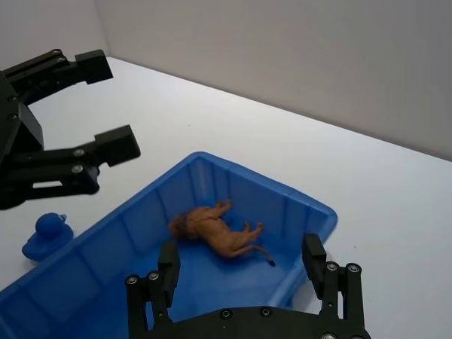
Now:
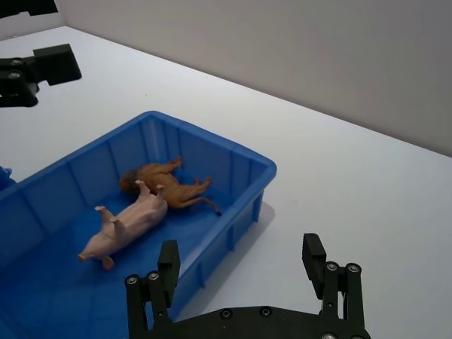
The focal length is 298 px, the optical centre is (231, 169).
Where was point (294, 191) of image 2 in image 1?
[353, 233]
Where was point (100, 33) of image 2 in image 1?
[142, 62]
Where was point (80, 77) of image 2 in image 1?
[139, 154]
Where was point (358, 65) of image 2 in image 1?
[418, 87]
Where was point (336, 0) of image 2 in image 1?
[391, 20]
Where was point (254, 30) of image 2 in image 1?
[298, 55]
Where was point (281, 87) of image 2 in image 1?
[328, 111]
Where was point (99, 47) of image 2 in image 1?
[141, 77]
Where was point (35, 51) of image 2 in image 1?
[96, 136]
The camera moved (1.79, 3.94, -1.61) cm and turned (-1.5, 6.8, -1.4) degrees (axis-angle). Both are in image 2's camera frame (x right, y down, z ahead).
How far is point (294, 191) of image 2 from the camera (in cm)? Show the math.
Match in image 1: (353, 233)
Lens distortion: small
With the camera's turn undone = (353, 233) rotated by (1.5, -6.8, 1.4) degrees = (312, 225)
Shift in y = 225 - 191 = 34 px
Pixels from centre = 225 - 169 = 56 px
Depth = (focal length * move down - pixels from centre * move ahead) / shift = (298 * 3.94 - 56 * (-1.61)) / 34 = (1174.12 - (-90.16)) / 34 = 1264.28 / 34 = 37.2 cm
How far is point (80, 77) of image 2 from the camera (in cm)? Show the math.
Match in image 1: (139, 154)
Lens distortion: small
With the camera's turn undone = (139, 154) rotated by (1.5, -6.8, 1.4) degrees = (99, 142)
Shift in y = 142 - 77 = 65 px
Pixels from centre = 142 - 169 = -27 px
Depth = (focal length * move down - pixels from centre * move ahead) / shift = (298 * 3.94 - (-27) * (-1.61)) / 65 = (1174.12 - 43.47) / 65 = 1130.65 / 65 = 17.4 cm
